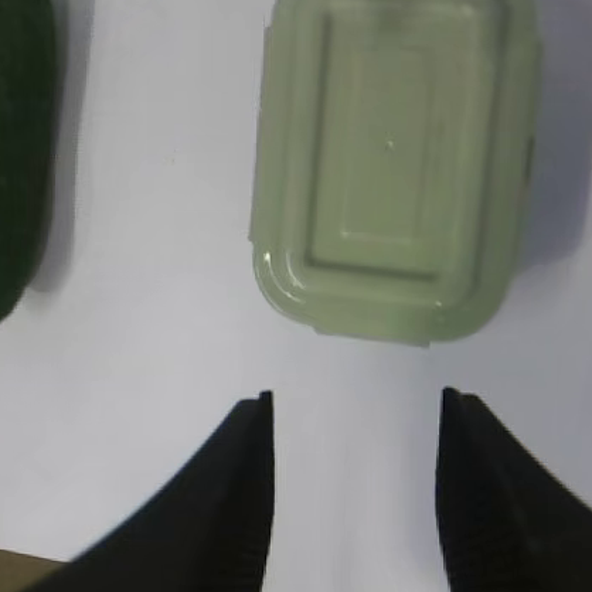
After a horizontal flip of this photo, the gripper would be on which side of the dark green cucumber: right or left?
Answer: left
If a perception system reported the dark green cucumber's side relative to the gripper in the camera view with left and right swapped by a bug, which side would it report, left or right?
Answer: right
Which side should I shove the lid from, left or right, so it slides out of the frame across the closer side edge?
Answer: left
